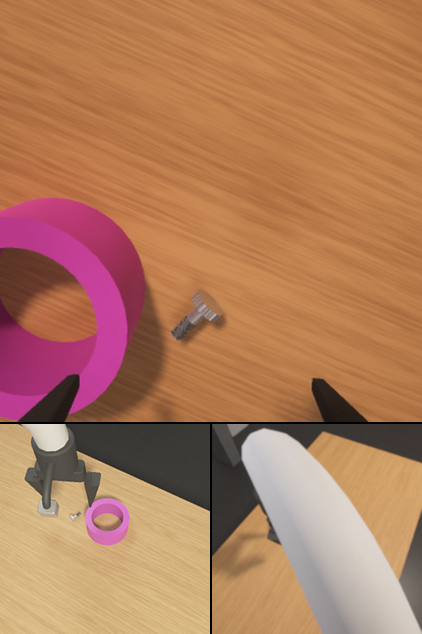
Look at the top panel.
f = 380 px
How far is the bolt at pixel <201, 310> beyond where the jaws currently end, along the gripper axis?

6.3 cm

